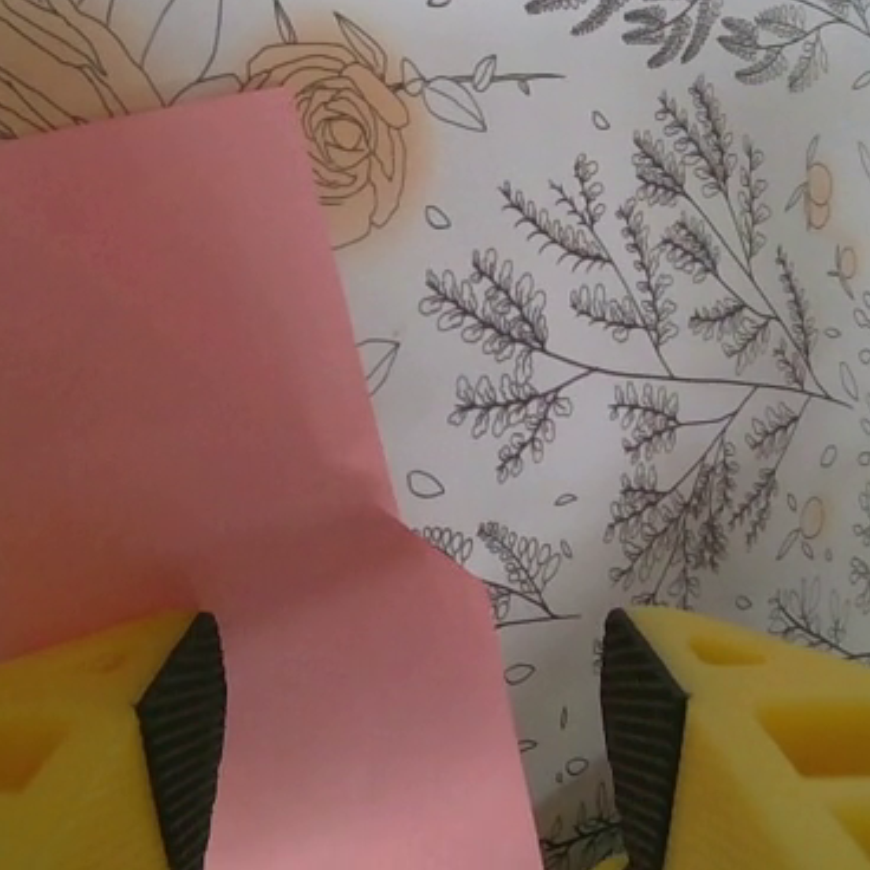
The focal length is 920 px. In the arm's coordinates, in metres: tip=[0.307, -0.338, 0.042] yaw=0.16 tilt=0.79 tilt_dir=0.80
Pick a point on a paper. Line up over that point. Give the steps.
Paper: at (57, 381)
Spot straight below the gripper: (310, 601)
Gap right in the picture ~ -0.029 m
Gap up in the picture ~ 0.028 m
Picture right, in the arm's axes = (cos(yaw), sin(yaw)) = (cos(0.16), sin(0.16)) = (0.987, 0.159)
Picture up, in the arm's axes = (-sin(yaw), cos(yaw)) = (-0.159, 0.987)
Move = gap right * picture right + gap up * picture up = -0.029 * (0.987, 0.159) + 0.028 * (-0.159, 0.987) = (-0.033, 0.023) m
Target = tip + move = (0.307, -0.338) + (-0.033, 0.023) = (0.274, -0.315) m
Distance to move = sqrt((-0.033)**2 + 0.023**2) = 0.040 m
Already lined up (within 0.02 m)? 0.040 >= 0.02, so no
